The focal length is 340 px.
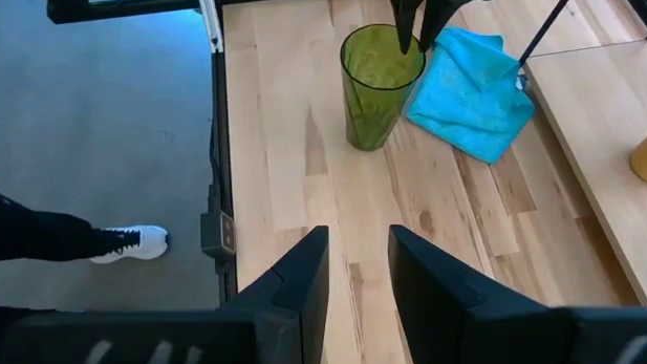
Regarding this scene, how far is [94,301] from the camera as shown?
126.4 cm

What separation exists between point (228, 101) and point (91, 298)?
45.92 inches

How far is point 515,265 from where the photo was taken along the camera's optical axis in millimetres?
430

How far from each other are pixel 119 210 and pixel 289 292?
1.586m

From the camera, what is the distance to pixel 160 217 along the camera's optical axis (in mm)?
1395

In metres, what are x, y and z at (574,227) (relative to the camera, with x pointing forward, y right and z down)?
(0.449, 0.339, 0.061)

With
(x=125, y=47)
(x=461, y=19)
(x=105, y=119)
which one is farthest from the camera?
(x=125, y=47)

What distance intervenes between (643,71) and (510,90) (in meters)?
0.189

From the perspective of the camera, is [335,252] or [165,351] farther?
[335,252]

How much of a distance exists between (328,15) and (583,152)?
455mm

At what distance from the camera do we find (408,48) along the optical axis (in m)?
0.369

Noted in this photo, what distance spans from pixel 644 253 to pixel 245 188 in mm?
496

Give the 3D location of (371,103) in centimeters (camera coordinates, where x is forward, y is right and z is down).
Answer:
(37.3, 5.3, -8.6)

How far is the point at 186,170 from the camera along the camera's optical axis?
1478 mm

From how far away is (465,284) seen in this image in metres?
0.066

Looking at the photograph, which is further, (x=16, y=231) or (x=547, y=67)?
(x=16, y=231)

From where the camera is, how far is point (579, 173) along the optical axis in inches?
17.00

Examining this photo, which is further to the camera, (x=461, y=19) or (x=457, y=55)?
(x=461, y=19)

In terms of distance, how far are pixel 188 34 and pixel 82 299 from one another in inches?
52.66

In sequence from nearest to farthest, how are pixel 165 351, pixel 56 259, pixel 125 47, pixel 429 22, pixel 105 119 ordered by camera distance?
pixel 165 351 < pixel 429 22 < pixel 56 259 < pixel 105 119 < pixel 125 47

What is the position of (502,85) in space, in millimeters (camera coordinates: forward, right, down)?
(512, 275, -148)

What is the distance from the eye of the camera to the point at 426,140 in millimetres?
503

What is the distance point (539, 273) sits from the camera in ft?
1.399
